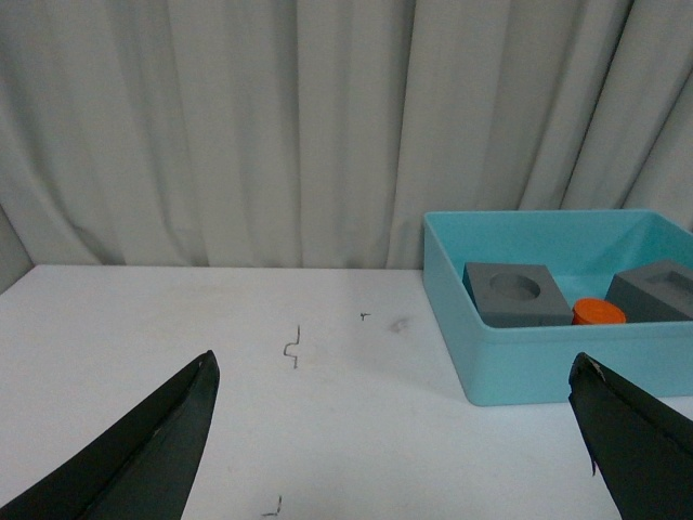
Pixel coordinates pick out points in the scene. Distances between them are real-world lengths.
Please estimate how far point x=628, y=425 lies from point x=174, y=404. Answer: Estimated: 86 mm.
What's the distance from my viewpoint to point x=427, y=118? Answer: Around 477 mm.
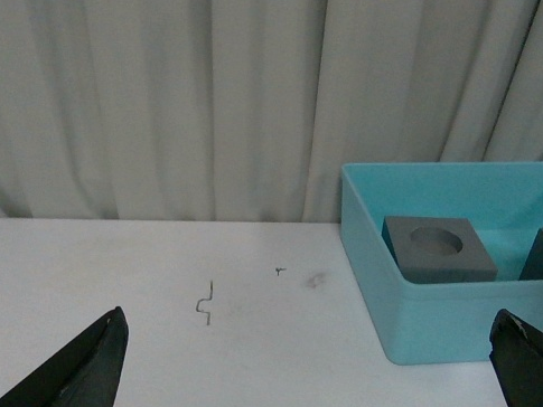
Please estimate how far point x=467, y=253 lies from point x=394, y=310. Answer: Estimated: 97 mm.
What's the distance from my viewpoint to point x=363, y=152? Answer: Around 552 mm.
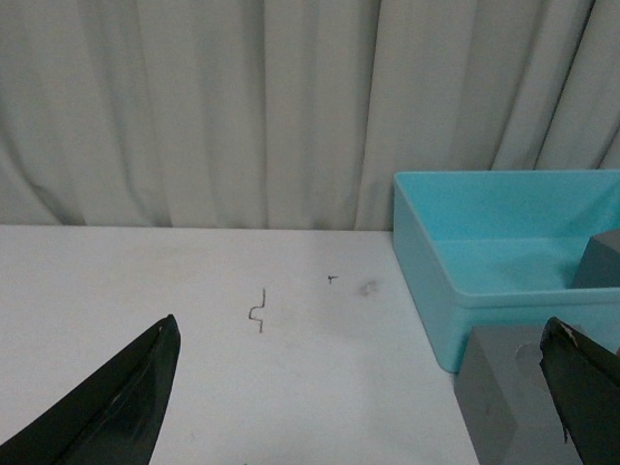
Please estimate how far point x=238, y=275 lies from point x=59, y=258. Answer: Estimated: 231 mm.
What's the distance from my viewpoint to point x=39, y=124? Answer: Around 528 mm.
